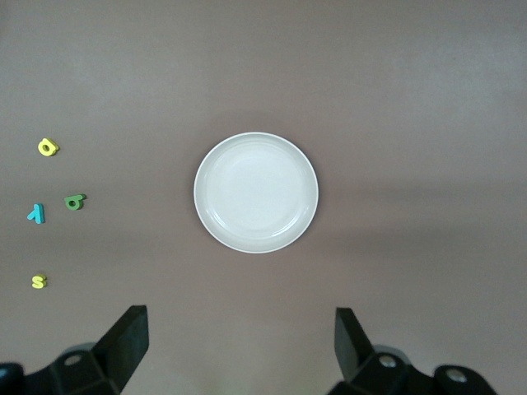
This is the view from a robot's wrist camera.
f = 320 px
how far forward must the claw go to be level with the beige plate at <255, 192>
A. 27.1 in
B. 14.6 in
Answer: B.
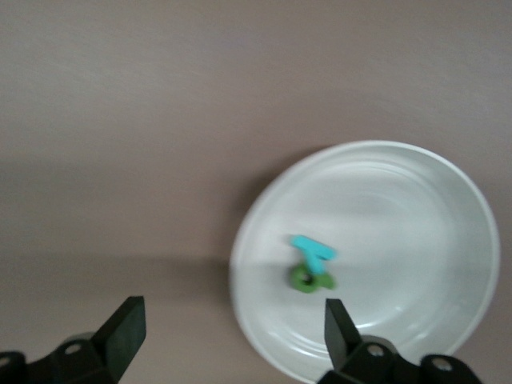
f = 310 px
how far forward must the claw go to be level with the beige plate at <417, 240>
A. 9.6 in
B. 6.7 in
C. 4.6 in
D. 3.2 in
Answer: D.
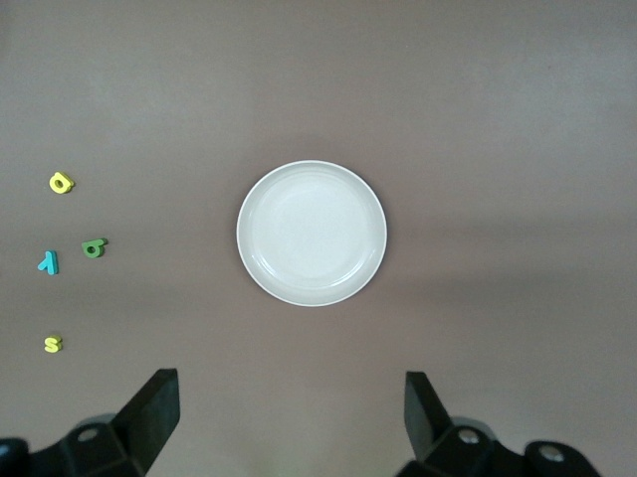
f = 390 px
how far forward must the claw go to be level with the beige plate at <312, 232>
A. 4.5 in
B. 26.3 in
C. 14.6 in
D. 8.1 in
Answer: C.
